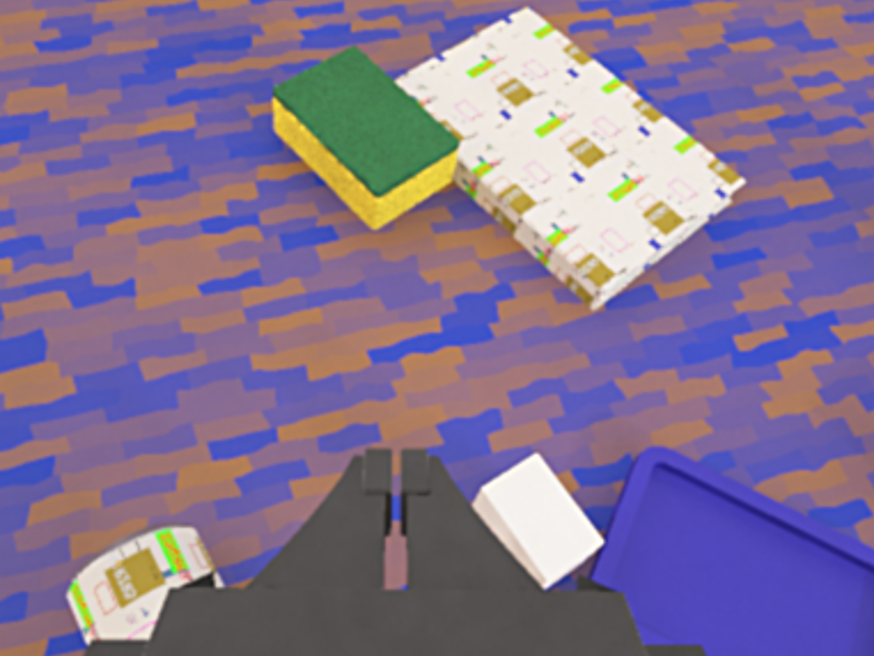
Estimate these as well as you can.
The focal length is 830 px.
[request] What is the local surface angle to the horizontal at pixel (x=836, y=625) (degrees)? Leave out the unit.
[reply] 0
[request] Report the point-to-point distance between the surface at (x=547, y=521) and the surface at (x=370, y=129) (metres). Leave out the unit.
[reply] 0.23
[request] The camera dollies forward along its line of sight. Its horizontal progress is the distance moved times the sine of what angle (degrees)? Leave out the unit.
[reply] 31
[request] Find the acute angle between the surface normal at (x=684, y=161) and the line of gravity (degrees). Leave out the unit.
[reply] 0
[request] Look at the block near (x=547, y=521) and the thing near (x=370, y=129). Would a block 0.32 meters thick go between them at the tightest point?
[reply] Nope
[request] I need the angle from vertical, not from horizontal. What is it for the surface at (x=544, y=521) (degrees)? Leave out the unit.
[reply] 90
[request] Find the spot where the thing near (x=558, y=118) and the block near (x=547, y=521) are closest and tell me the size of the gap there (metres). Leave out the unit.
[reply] 0.11
